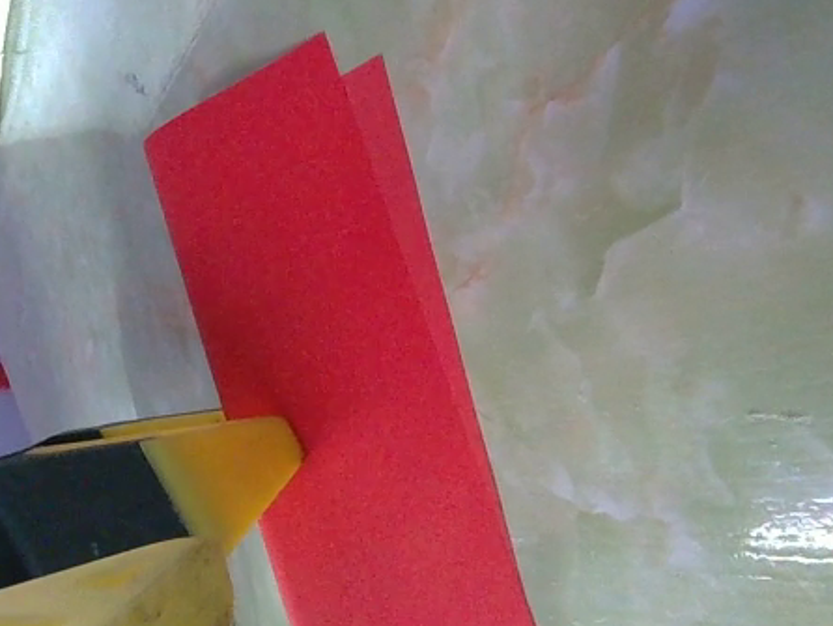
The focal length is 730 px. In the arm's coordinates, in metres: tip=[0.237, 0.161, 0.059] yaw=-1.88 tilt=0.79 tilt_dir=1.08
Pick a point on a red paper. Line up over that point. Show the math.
Red paper: at (290, 204)
Spot straight below the gripper: (728, 431)
Offset right in the picture ~ -0.132 m
Offset up in the picture ~ 0.025 m
Picture right, in the arm's axes = (cos(yaw), sin(yaw)) = (cos(-1.88), sin(-1.88)) = (-0.304, -0.953)
Picture up, in the arm's axes = (-sin(yaw), cos(yaw)) = (0.953, -0.304)
Move = offset right * picture right + offset up * picture up = -0.132 * (-0.304, -0.953) + 0.025 * (0.953, -0.304) = (0.064, 0.118) m
Target = tip + move = (0.237, 0.161) + (0.064, 0.118) = (0.301, 0.279) m
Distance to move = sqrt(0.064**2 + 0.118**2) = 0.134 m
Lined up before the move (within 0.02 m)? 0.134 >= 0.02, so no
